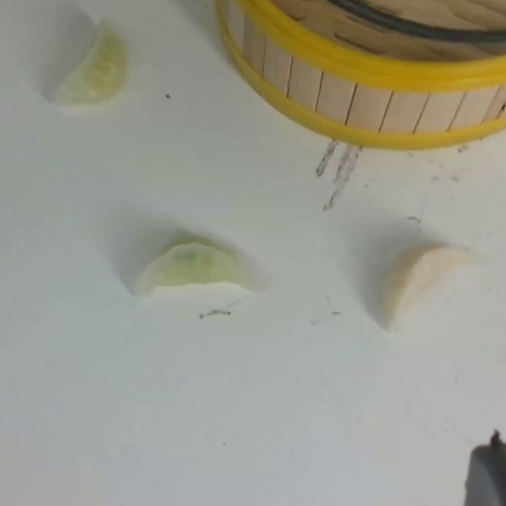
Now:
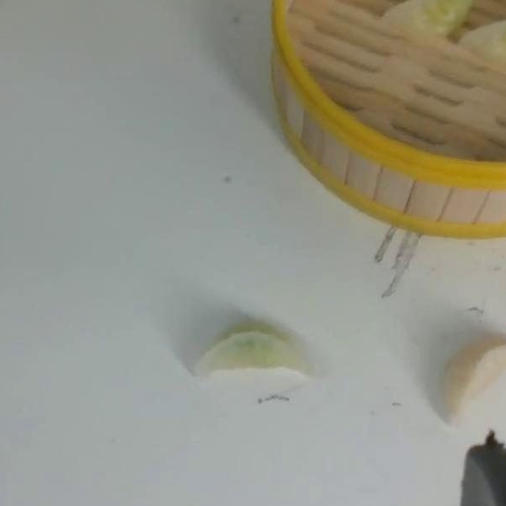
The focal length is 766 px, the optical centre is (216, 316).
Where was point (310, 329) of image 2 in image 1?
[251, 243]
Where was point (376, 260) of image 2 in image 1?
[318, 173]
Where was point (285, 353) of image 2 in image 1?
[227, 266]
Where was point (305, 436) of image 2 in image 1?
[248, 347]
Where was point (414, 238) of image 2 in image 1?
[355, 151]
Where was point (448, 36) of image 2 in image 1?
out of view
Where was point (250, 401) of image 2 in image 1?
[193, 315]
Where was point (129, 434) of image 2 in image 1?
[70, 351]
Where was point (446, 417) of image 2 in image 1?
[384, 324]
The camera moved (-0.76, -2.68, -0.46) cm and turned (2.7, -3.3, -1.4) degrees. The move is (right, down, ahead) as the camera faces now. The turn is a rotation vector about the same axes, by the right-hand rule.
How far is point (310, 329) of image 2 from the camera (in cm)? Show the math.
In image 1: (251, 243)
Lens distortion: small
Without the rotation = (251, 243) rotated by (-2.7, 3.3, 1.4) degrees = (297, 280)
Parallax in y = 280 − 329 = -49 px
Pixels from centre = 280 − 316 = -36 px
Depth = (focal length × move down − pixels from centre × move ahead) ÷ parallax = (766 × (-2.68) − (-36) × (-0.46)) ÷ (-49) = (-2052.88 − 16.56) ÷ (-49) = -2069.44 ÷ (-49) = 42.2 cm
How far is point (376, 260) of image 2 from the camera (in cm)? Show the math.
In image 1: (318, 173)
Lens distortion: small
Without the rotation = (318, 173) rotated by (-2.7, 3.3, 1.4) degrees = (365, 212)
Parallax in y = 212 − 260 = -48 px
Pixels from centre = 212 − 316 = -104 px
Depth = (focal length × move down − pixels from centre × move ahead) ÷ parallax = (766 × (-2.68) − (-104) × (-0.46)) ÷ (-48) = (-2052.88 − 47.84) ÷ (-48) = -2100.72 ÷ (-48) = 43.8 cm
